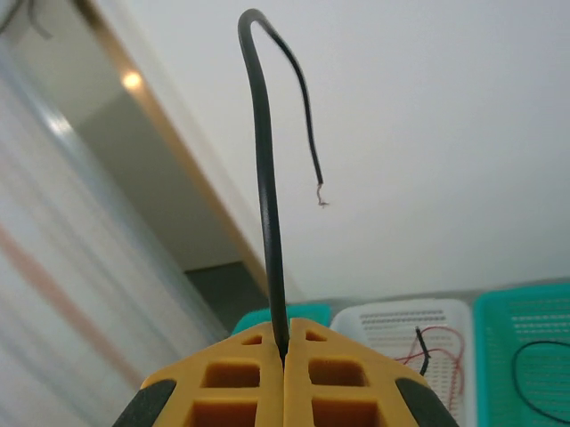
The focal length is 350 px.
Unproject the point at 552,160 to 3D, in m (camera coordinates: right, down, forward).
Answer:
(0.410, -0.077, 0.529)

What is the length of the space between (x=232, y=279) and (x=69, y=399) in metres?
2.398

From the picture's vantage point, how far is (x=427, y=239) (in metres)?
0.696

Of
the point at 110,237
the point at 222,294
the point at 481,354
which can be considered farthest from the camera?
the point at 222,294

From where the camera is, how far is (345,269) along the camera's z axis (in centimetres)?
83.7

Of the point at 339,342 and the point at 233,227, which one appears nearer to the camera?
the point at 339,342

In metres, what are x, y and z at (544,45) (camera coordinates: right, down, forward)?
(0.345, -0.218, 0.459)

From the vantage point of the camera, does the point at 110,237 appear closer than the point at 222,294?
Yes

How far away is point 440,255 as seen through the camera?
2.315 ft

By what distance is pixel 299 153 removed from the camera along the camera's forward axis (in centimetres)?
70.2

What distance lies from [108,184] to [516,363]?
0.942 meters

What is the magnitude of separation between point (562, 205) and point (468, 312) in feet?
0.747

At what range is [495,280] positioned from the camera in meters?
0.689

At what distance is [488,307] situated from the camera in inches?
23.04

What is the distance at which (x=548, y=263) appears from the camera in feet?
2.053

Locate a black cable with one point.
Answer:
(264, 177)

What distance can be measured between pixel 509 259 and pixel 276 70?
0.554 meters

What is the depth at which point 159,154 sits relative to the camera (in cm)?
242.5
